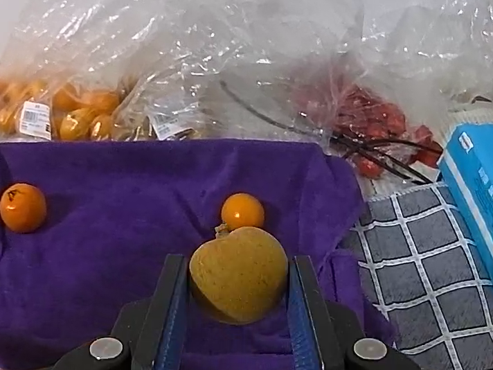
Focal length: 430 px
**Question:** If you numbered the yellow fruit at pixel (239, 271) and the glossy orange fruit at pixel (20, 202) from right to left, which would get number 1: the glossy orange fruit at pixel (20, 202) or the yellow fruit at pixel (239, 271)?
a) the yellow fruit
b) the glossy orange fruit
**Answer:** a) the yellow fruit

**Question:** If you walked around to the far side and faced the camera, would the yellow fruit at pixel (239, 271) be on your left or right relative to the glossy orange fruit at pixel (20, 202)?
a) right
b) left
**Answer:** b) left

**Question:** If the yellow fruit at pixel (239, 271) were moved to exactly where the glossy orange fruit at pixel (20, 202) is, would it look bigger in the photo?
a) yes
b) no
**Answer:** b) no

